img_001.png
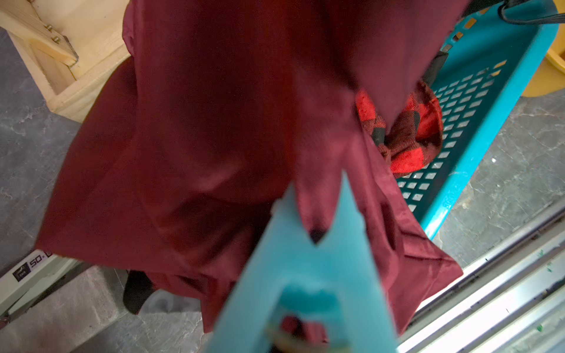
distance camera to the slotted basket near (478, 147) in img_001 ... 15.6 cm.
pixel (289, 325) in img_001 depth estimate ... 6.5 cm.
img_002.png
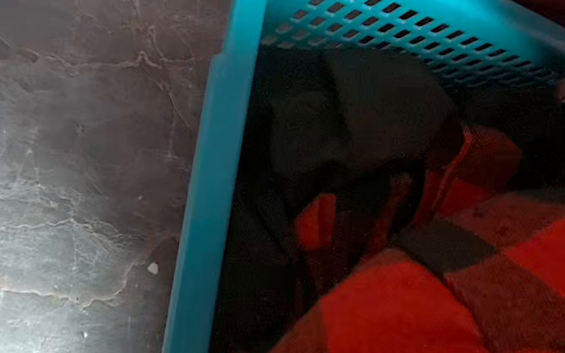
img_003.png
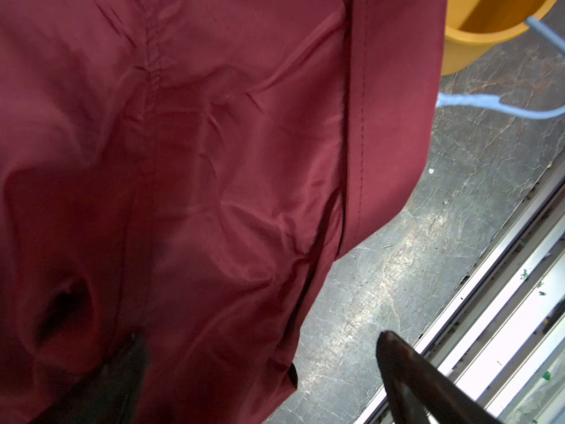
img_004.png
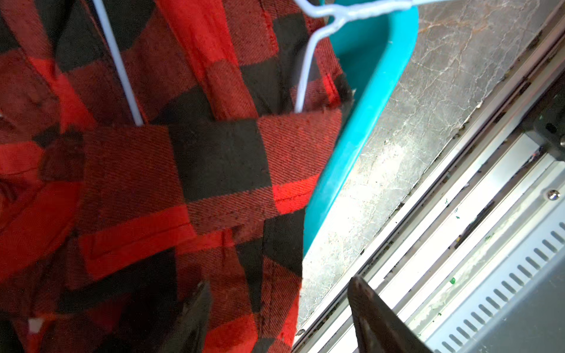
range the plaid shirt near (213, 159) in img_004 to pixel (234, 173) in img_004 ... 1.1 cm.
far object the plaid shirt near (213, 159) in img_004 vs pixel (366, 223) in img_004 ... Pixel (366, 223) in img_004.
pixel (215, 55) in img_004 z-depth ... 10.0 cm.
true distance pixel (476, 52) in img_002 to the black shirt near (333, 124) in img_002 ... 10.6 cm.
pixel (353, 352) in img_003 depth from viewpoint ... 23.6 cm.
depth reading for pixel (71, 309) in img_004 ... 7.5 cm.
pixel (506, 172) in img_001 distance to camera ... 25.1 cm.
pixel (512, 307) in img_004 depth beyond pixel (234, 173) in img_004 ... 12.6 cm.
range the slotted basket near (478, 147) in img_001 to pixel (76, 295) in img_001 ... 43.0 cm.
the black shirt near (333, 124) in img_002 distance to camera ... 21.6 cm.
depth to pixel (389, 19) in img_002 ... 24.5 cm.
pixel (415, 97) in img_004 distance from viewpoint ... 20.2 cm.
